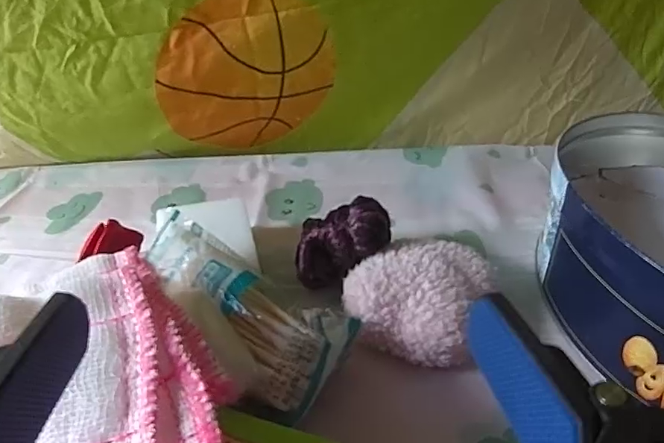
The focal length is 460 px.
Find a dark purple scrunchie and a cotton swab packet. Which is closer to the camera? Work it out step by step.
Dark purple scrunchie: at (343, 235), depth ≈ 23.2 cm
Cotton swab packet: at (247, 314), depth ≈ 18.5 cm
Compare the depths: 18.5 < 23.2
Closer to the camera: cotton swab packet
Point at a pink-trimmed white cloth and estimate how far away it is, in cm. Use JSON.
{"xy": [118, 410], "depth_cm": 11.2}
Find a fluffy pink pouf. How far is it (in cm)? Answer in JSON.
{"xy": [415, 303], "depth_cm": 19.5}
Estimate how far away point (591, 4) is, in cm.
32.5
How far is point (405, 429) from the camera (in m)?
0.163
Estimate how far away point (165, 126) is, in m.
0.393
